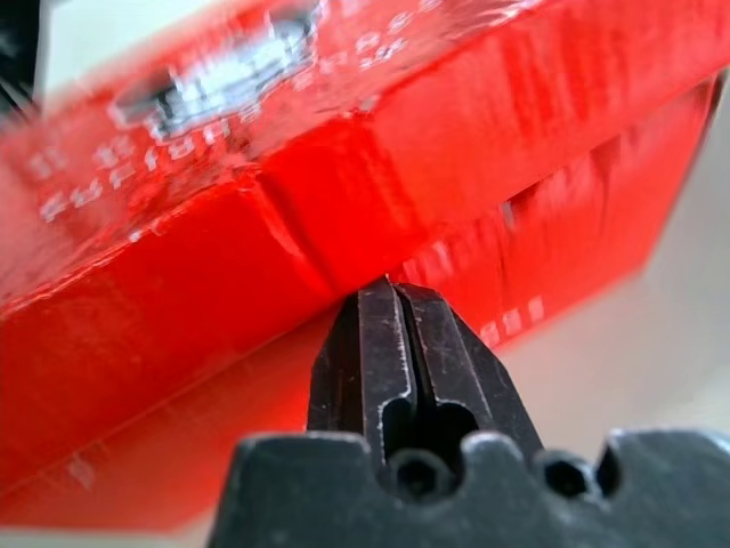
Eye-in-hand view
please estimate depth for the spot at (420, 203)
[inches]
Close to 3.3 inches.

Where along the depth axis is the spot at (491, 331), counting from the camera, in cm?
13.0 centimeters.

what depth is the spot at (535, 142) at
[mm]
The depth is 86 millimeters.

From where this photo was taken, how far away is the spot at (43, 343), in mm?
I'd estimate 77 millimeters.

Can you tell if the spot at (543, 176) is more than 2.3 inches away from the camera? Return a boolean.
True

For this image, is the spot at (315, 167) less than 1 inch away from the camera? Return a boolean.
False

